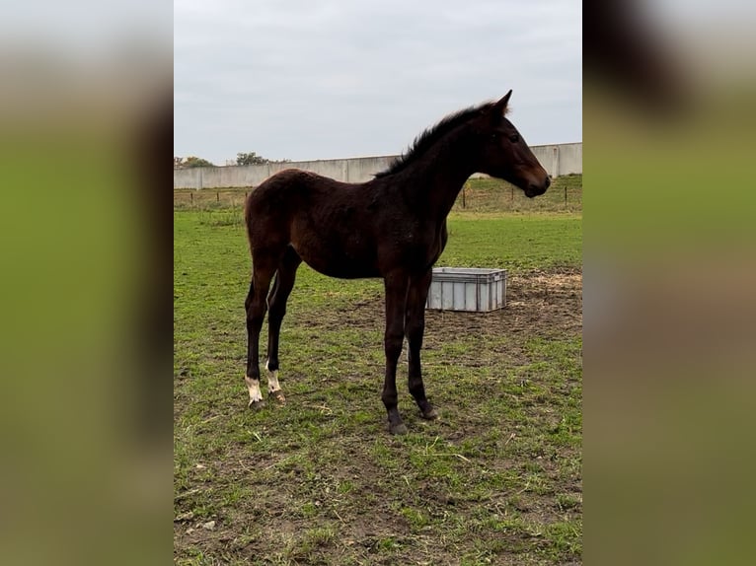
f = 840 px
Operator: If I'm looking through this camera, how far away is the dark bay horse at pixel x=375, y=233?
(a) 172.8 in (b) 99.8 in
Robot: (a) 172.8 in
